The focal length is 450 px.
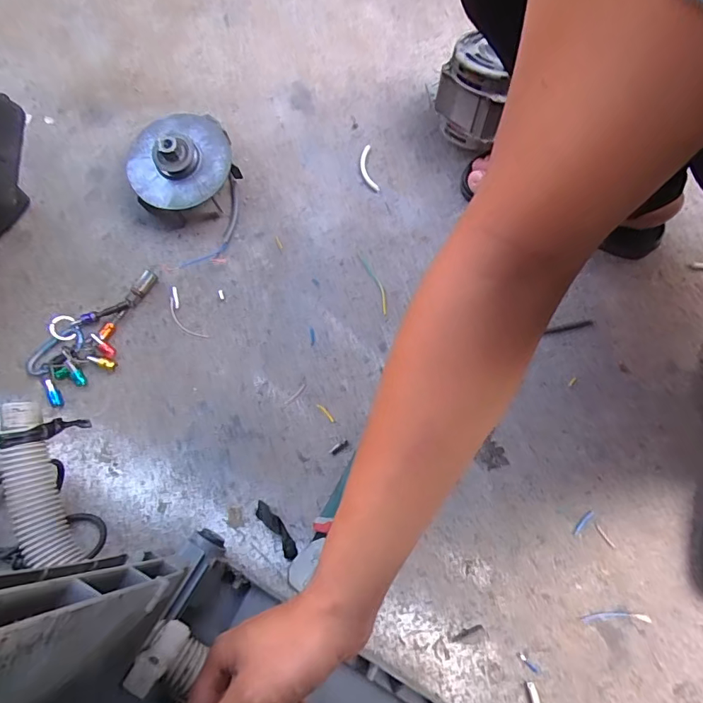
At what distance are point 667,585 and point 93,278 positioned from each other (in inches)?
31.24

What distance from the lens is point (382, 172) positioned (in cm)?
66.1

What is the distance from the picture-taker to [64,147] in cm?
69.6

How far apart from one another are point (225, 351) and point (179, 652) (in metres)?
0.322

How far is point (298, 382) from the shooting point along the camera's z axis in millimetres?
565

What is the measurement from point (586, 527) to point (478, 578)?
0.139m

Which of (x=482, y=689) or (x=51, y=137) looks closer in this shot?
(x=482, y=689)

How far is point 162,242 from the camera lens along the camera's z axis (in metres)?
0.626

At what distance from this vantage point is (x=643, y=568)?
50.5cm

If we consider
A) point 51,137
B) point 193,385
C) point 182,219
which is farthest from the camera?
point 51,137

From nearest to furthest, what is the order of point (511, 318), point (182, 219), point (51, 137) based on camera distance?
point (511, 318)
point (182, 219)
point (51, 137)

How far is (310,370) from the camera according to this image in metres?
0.570

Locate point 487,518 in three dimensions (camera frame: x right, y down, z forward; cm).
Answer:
(15.7, 19.2, 52.1)

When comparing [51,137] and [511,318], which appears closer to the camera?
[511,318]

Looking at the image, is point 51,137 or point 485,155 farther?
point 51,137

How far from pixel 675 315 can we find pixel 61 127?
3.057 feet

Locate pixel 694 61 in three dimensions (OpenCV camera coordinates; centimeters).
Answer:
(11.9, -10.1, 15.7)

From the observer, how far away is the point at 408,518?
30.0 cm

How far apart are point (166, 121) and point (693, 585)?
86.7 centimetres

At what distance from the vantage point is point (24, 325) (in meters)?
0.590

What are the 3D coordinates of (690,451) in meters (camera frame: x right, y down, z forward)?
(0.402, 0.118, 0.535)

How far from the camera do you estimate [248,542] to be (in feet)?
1.679

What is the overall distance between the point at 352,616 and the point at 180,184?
0.549 metres
